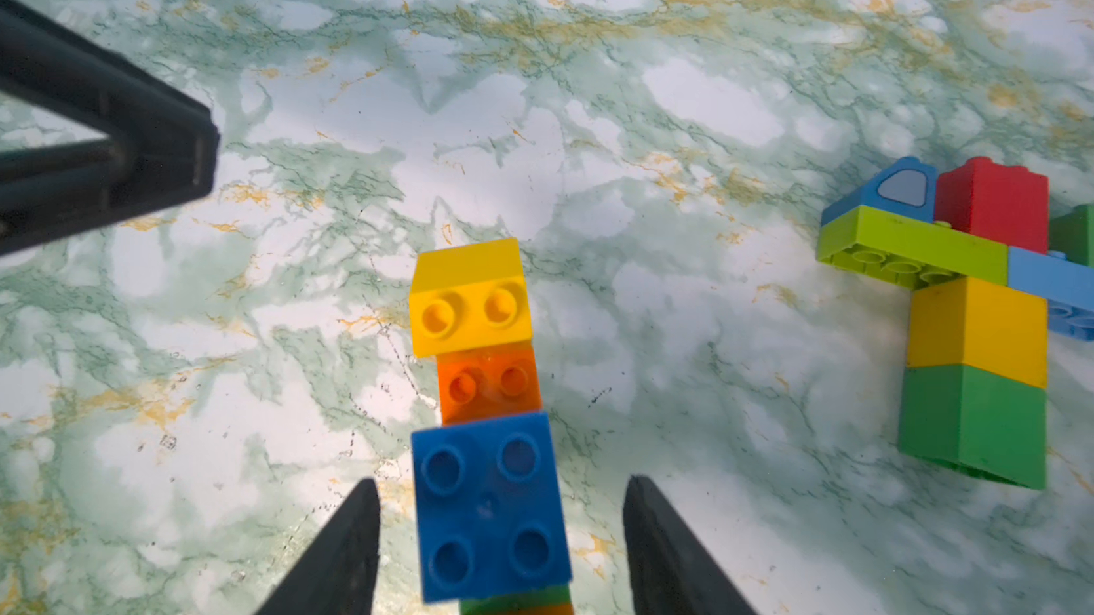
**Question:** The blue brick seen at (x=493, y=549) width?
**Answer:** It's about 1.2 in across.

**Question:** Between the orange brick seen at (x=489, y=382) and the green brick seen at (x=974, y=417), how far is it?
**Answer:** Around 8.4 in, point to point.

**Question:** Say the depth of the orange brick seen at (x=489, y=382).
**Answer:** 4.7 in from the camera.

